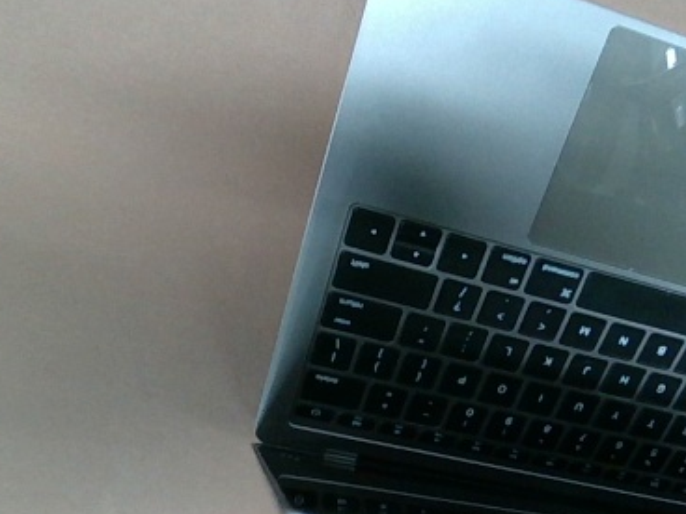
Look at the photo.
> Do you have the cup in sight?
nope
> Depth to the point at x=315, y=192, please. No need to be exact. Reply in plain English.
Close to 0.27 m.
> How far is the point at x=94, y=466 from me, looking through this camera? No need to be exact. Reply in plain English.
It's about 0.33 m away.
